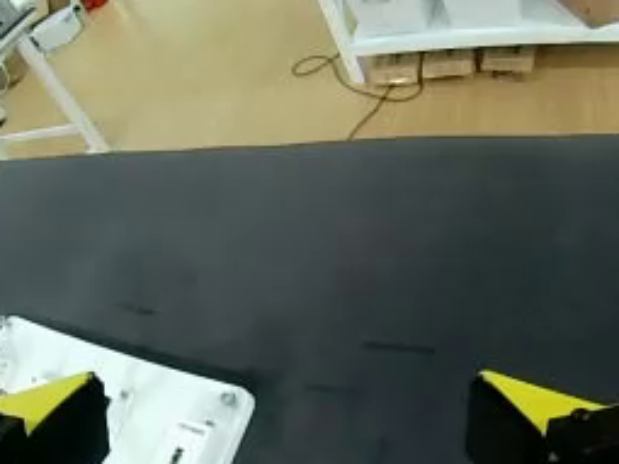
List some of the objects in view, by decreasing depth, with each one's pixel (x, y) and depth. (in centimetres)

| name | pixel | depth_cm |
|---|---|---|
| brown cardboard box | [445, 64] | 153.3 |
| brown cardboard box | [496, 59] | 144.5 |

